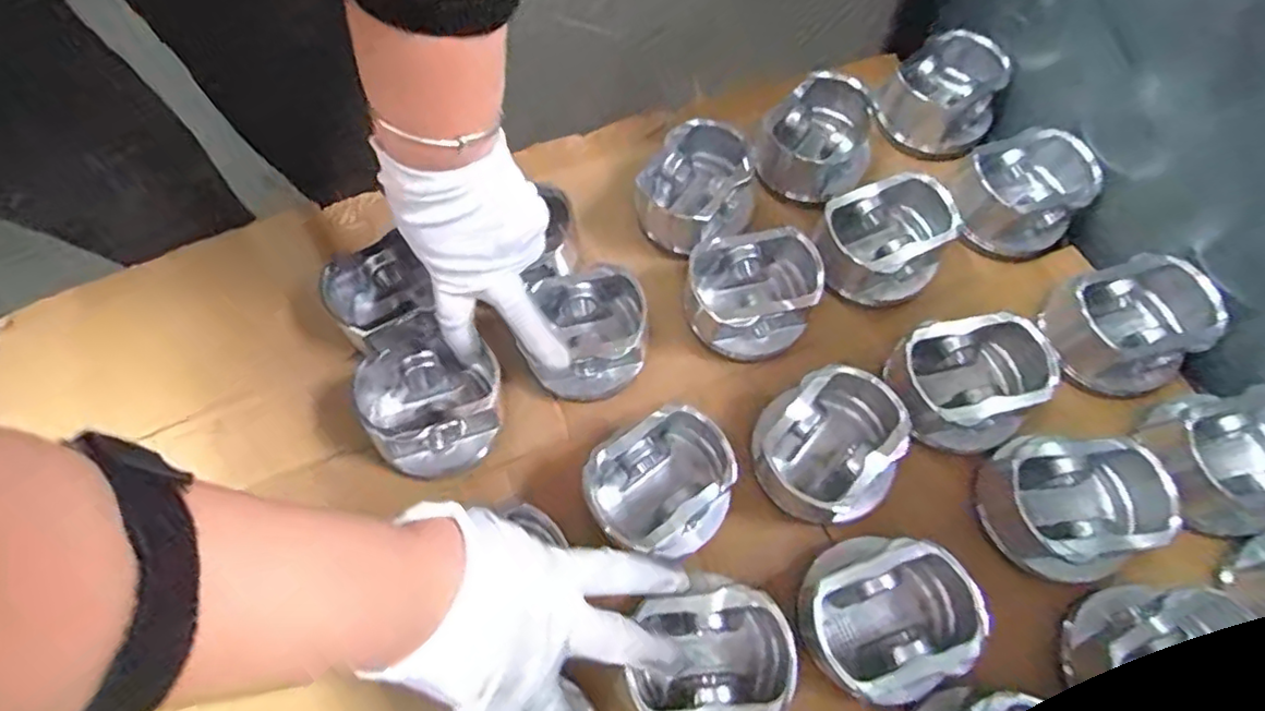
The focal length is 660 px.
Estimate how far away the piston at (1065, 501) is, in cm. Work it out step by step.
Edges: (974, 506), (1179, 506)
Actual span ≈ 13.3 cm
Span in pixels = 1179 - 974 = 205 px
Distance = focal length * actual span / span in pixels = 660 * 13.3 / 205 = 42.8 cm
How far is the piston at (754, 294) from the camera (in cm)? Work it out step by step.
Edges: (685, 292), (824, 292)
Actual span ≈ 10.3 cm
Span in pixels = 824 - 685 = 139 px
Distance = focal length * actual span / span in pixels = 660 * 10.3 / 139 = 48.9 cm
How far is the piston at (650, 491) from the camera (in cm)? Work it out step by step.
Edges: (581, 478), (738, 478)
Actual span ≈ 10.3 cm
Span in pixels = 738 - 581 = 157 px
Distance = focal length * actual span / span in pixels = 660 * 10.3 / 157 = 43.3 cm
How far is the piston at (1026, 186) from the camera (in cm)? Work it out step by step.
Edges: (950, 189), (1101, 189)
Actual span ≈ 11.8 cm
Span in pixels = 1101 - 950 = 151 px
Distance = focal length * actual span / span in pixels = 660 * 11.8 / 151 = 51.6 cm
